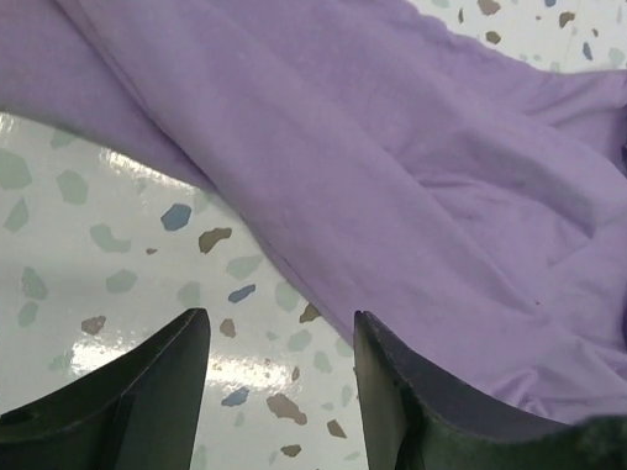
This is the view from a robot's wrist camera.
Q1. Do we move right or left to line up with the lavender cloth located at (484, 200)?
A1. Right.

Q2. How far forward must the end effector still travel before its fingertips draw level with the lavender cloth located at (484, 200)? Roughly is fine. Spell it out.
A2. Sixteen centimetres.

